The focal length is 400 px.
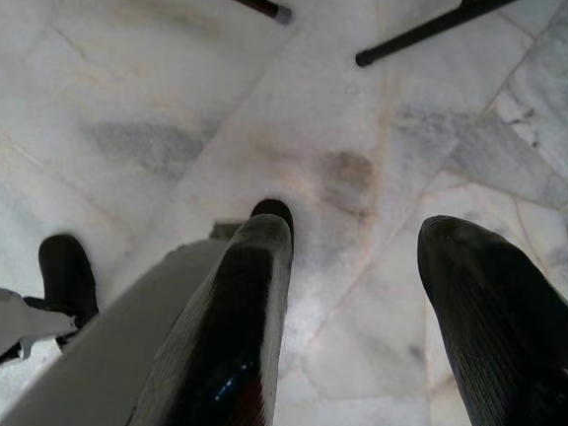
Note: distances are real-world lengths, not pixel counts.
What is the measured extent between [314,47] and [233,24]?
0.134 m

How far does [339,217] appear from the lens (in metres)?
0.637

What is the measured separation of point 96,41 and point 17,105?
6.44 inches

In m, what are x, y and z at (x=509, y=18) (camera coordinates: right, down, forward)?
(0.362, -0.313, 0.610)

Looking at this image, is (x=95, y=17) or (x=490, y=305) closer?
(x=490, y=305)

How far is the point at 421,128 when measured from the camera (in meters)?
0.625

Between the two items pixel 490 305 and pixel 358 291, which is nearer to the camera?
pixel 490 305

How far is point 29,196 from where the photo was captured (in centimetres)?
64.9

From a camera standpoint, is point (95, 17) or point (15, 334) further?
point (95, 17)

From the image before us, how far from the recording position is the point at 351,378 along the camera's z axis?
65.0 centimetres

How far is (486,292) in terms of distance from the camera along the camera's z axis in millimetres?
65

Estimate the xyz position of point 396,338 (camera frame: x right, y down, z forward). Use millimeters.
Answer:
(184, 204, 644)

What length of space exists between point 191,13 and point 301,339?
21.73 inches

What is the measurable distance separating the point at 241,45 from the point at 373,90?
0.222 metres

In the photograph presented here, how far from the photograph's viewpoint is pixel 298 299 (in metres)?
0.645

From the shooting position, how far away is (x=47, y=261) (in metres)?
0.627

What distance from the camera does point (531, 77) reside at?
2.026ft
